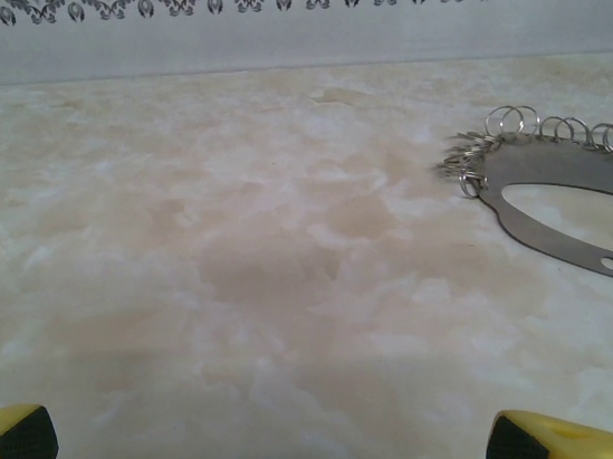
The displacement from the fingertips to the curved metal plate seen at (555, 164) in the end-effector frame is 180 millimeters to the right, 11 millimeters up and 208 millimeters forward.
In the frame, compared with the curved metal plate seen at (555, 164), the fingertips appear lower.
